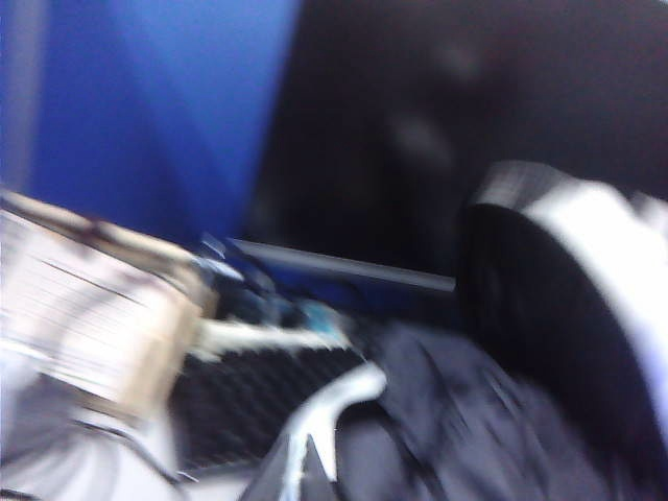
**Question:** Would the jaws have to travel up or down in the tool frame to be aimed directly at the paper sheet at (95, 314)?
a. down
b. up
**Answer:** a. down

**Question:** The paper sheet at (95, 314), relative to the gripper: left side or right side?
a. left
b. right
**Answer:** a. left

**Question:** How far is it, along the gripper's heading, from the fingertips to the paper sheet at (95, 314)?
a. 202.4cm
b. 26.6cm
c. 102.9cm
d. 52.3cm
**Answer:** b. 26.6cm

